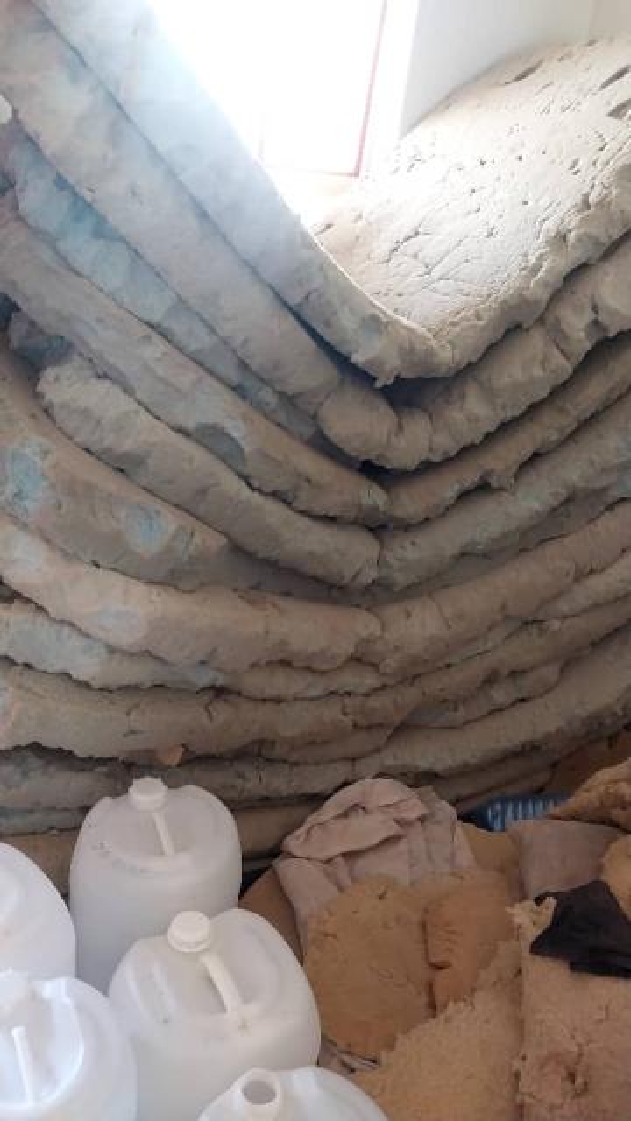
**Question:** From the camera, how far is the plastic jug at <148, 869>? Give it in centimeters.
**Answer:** 312 centimeters

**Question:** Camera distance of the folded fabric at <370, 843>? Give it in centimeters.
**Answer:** 347 centimeters

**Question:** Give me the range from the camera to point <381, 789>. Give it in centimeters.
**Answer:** 354 centimeters

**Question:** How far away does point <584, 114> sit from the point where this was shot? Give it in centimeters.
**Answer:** 368 centimeters

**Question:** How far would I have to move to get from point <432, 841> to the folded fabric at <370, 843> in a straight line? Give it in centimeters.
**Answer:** 13 centimeters

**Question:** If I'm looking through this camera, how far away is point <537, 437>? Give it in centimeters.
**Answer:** 345 centimeters

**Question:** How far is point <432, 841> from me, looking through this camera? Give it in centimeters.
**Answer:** 354 centimeters

